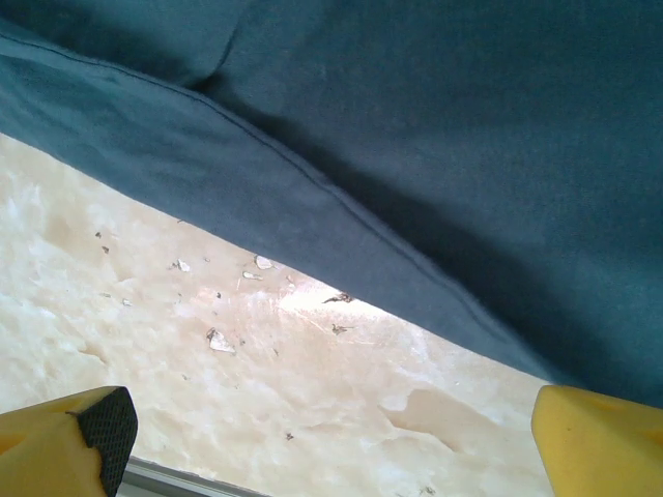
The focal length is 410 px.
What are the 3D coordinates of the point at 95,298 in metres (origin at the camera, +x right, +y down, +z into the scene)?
(-0.139, 0.027, 0.238)

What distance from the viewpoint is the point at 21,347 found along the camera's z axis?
295 millimetres

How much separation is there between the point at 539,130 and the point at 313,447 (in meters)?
0.175

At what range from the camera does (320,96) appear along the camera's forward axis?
14.3 centimetres

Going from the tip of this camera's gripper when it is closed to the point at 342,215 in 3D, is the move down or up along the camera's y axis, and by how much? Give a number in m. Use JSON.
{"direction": "up", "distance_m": 0.049}

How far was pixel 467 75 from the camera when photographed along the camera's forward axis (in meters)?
0.122

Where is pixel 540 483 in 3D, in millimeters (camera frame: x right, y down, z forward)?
(82, 91, 159)

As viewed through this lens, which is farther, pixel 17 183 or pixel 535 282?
pixel 17 183

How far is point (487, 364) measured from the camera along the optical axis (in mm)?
152

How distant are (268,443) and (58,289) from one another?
0.161m

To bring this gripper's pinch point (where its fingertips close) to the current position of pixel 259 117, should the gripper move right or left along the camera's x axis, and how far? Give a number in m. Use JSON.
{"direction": "left", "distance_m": 0.028}

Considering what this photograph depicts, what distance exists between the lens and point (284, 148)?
15.0cm

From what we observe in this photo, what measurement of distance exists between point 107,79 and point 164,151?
1.53 inches

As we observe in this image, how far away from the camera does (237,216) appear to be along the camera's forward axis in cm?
17.1

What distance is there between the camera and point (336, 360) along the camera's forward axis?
0.181m

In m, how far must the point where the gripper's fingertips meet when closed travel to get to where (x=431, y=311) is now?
0.068

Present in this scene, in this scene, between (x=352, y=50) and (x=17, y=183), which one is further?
(x=17, y=183)

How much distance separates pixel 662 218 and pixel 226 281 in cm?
16.4

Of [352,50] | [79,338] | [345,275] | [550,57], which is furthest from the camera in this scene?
[79,338]

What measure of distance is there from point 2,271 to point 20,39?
164 millimetres

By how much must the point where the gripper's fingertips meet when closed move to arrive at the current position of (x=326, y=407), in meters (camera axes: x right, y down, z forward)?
(-0.003, 0.038, 0.099)

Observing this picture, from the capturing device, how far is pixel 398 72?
130 mm

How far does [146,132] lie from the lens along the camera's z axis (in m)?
0.173

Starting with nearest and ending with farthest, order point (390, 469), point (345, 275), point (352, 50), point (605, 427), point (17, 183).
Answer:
point (605, 427), point (352, 50), point (345, 275), point (390, 469), point (17, 183)

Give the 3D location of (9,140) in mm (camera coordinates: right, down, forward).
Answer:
(-177, -62, 221)

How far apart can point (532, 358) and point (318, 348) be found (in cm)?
8.7
